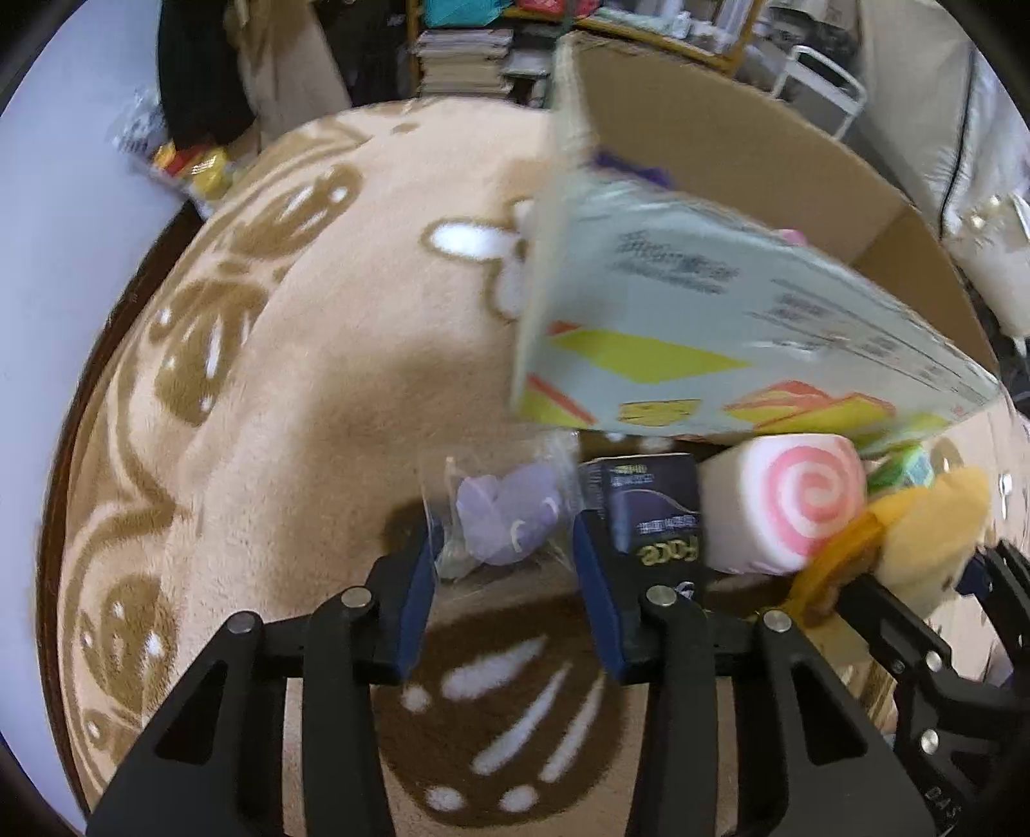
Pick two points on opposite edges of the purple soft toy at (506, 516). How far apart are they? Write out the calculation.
Real size ≈ 3.0 cm
Endpoints: (461, 526), (563, 504)
Apparent size = √((563 − 461)² + (526 − 504)²) = 104 px
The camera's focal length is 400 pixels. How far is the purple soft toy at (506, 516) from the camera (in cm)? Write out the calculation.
Distance = focal length × real size / apparent size = 400 × 3.0 / 104 = 11.5 cm
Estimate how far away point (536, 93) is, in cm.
66.9
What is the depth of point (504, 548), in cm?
10.9
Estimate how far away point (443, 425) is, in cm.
15.6
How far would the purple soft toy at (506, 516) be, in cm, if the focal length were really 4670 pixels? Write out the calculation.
Distance = focal length × real size / apparent size = 4670 × 3.0 / 104 = 134.7 cm
